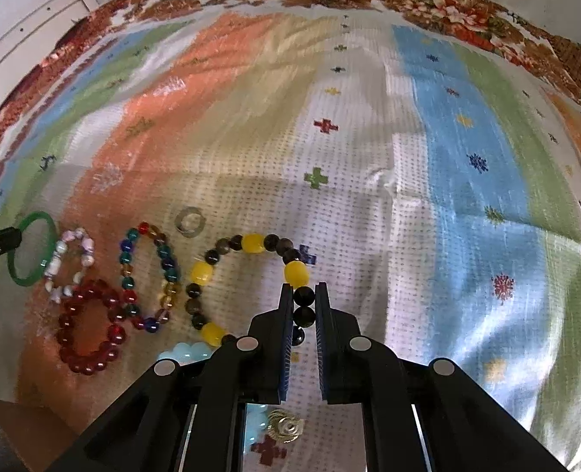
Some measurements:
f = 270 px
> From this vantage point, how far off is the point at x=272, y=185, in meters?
0.178m
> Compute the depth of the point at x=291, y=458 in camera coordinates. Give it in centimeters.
10.5cm
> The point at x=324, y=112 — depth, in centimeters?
21.1cm
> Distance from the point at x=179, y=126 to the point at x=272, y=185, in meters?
0.121m
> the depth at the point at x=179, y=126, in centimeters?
22.0cm
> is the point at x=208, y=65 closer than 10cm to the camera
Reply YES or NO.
NO
